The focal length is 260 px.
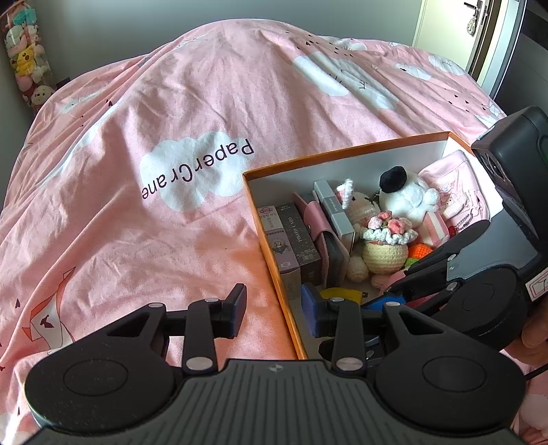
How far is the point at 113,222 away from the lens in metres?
0.297

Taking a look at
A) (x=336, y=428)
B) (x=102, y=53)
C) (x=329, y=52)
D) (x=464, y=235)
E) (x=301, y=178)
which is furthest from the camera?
(x=102, y=53)

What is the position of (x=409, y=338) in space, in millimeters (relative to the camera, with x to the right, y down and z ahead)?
(42, 35, 67)

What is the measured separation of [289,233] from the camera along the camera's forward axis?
277 mm

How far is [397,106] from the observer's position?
0.451 meters

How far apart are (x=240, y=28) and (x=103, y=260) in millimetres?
548

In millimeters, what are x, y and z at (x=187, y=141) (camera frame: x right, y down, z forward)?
(-125, -122, 333)

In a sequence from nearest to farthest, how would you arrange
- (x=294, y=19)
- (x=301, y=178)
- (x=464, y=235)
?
(x=464, y=235)
(x=301, y=178)
(x=294, y=19)

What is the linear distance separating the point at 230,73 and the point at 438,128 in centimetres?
46.3

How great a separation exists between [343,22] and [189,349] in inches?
90.94

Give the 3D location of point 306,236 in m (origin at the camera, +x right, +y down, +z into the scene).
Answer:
(0.034, 0.009, 0.272)

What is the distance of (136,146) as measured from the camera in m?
0.326

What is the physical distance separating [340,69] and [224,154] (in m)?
0.325

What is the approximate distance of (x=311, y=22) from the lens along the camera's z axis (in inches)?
58.17

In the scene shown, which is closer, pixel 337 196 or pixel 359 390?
pixel 359 390

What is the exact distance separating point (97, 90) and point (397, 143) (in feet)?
2.579

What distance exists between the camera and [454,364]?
49mm

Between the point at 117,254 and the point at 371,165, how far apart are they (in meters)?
0.333

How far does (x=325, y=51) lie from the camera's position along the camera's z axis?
0.457m

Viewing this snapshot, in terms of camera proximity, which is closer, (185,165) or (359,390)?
(359,390)

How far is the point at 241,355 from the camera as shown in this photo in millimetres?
229

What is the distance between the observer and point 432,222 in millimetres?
268

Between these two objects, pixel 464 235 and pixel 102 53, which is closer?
pixel 464 235
